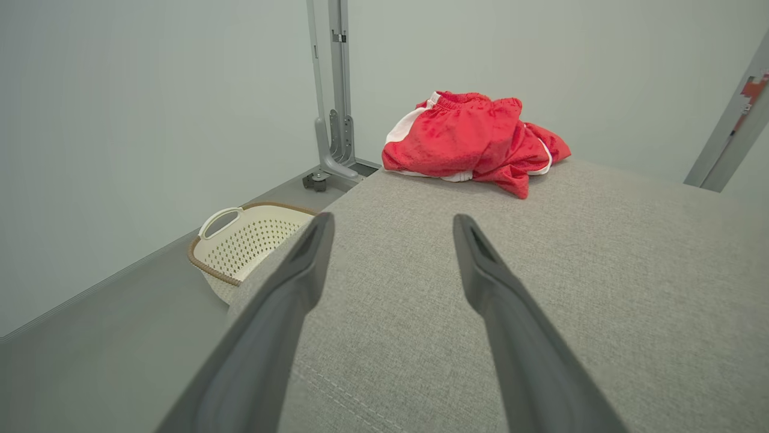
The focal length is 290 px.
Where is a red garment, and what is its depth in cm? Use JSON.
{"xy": [474, 141], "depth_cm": 34.5}
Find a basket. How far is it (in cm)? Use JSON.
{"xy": [253, 240], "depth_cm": 73.5}
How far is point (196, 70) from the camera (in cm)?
62.9
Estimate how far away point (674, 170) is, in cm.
64.5
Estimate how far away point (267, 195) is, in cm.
90.1
